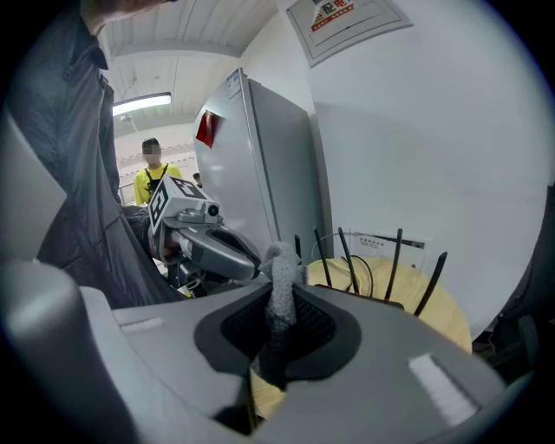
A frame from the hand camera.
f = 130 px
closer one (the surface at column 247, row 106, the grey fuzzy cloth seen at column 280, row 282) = grey fuzzy cloth seen at column 280, row 282
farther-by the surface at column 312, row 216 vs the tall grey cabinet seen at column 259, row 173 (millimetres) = 329
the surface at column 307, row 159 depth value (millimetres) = 679
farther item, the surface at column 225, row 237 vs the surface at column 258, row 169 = surface at column 258, row 169
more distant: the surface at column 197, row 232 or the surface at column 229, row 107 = surface at column 229, row 107
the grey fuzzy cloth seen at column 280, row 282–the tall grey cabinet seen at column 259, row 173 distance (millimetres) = 379
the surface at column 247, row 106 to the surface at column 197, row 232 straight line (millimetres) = 440
